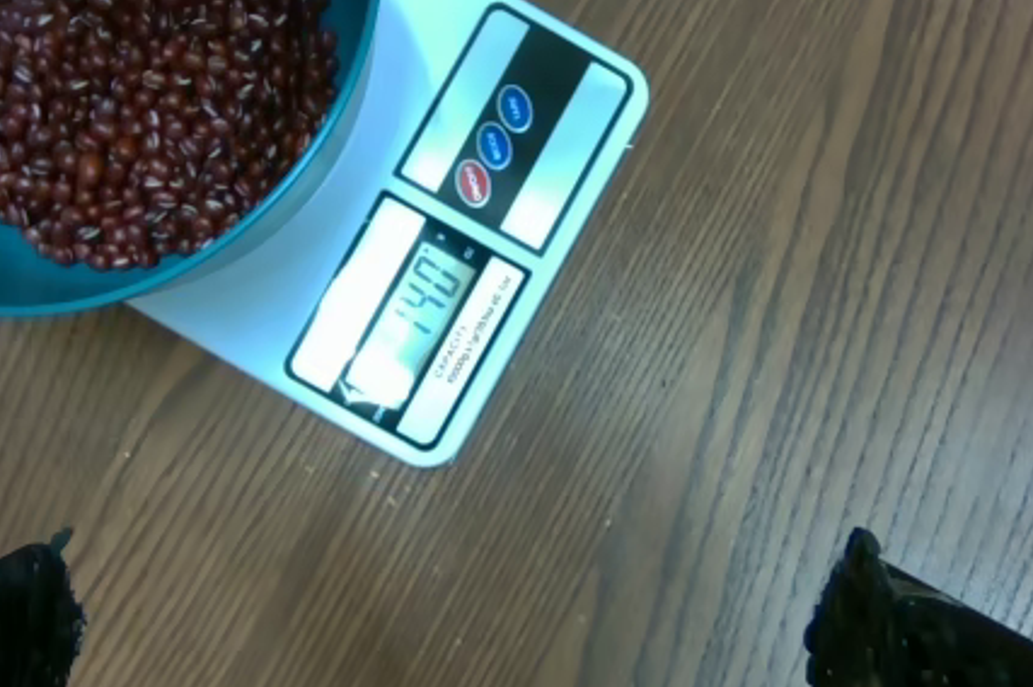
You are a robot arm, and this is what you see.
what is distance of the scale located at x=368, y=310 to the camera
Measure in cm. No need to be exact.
25 cm
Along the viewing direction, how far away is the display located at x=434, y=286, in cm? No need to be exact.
25 cm
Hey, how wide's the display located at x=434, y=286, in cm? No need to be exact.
2 cm
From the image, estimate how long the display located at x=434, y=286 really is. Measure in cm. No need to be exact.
5 cm
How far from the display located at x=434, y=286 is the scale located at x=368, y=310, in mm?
22 mm
